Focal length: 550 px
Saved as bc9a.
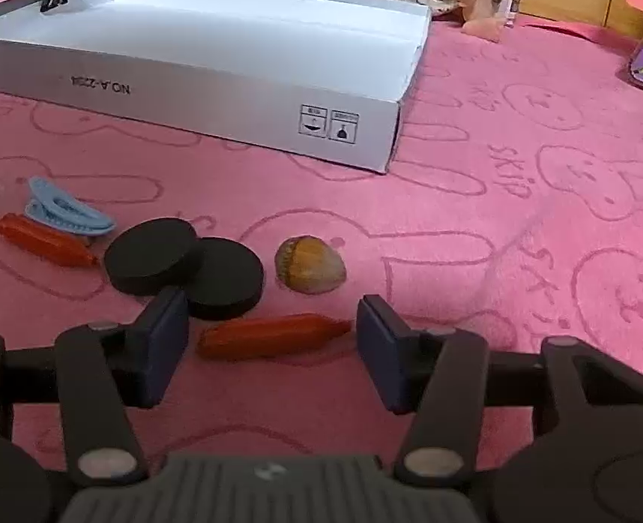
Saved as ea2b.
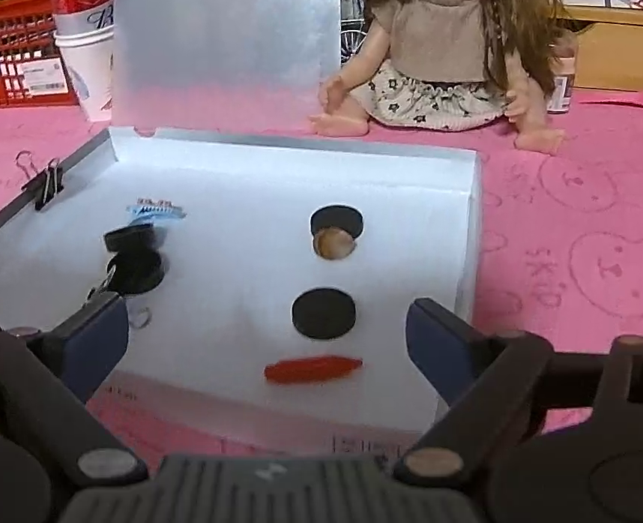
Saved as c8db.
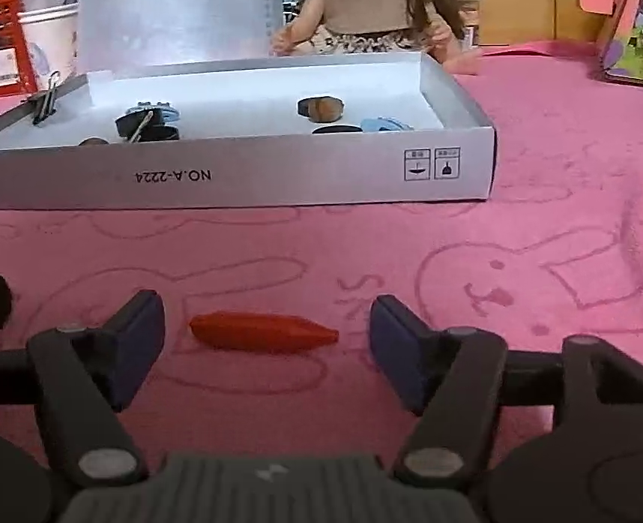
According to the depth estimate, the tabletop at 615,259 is 20.7 cm from the camera.
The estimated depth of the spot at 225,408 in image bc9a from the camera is 15.0 cm.
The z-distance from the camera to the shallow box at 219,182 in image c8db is 25.5 cm.
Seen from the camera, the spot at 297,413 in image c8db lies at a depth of 15.1 cm.
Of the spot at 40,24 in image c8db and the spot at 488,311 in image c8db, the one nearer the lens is the spot at 488,311 in image c8db.
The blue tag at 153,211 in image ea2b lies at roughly 36.3 cm from the camera.
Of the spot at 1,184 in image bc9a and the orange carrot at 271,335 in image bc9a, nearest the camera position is the orange carrot at 271,335 in image bc9a.
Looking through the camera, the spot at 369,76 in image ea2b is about 47.5 cm away.
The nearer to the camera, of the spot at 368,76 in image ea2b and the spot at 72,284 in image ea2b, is the spot at 72,284 in image ea2b.
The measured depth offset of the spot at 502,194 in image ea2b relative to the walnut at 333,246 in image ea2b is 5.6 cm.
